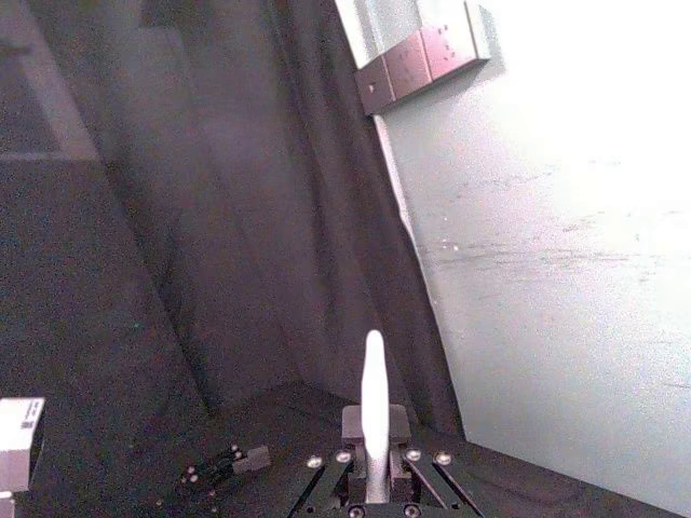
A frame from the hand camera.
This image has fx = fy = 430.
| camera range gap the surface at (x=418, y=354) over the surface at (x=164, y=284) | 14 cm |
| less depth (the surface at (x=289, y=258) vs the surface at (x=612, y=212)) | The surface at (x=612, y=212) |
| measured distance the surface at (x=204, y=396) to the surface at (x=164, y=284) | 23 cm |
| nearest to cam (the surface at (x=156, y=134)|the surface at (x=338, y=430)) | The surface at (x=338, y=430) |
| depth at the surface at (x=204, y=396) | 80 cm |
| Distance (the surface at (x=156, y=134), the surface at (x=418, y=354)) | 66 cm |
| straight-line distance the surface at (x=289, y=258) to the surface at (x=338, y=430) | 35 cm |
